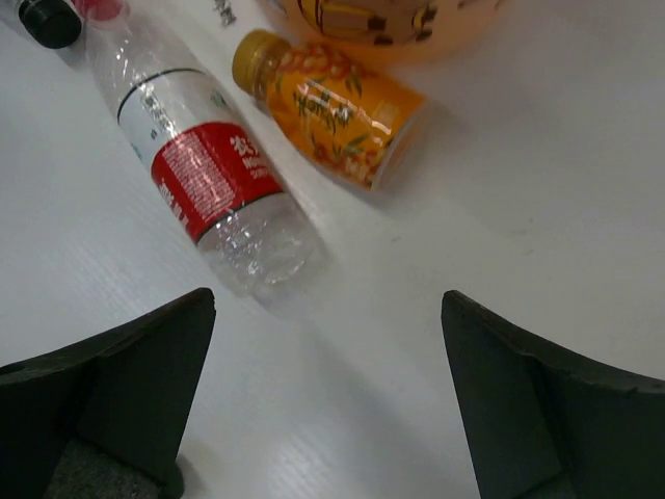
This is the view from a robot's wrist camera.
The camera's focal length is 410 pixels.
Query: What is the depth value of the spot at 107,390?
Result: 8.3 centimetres
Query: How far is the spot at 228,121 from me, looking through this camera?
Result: 23.5 centimetres
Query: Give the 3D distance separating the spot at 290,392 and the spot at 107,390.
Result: 19.8 centimetres
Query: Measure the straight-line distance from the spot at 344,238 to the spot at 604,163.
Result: 18.1 centimetres
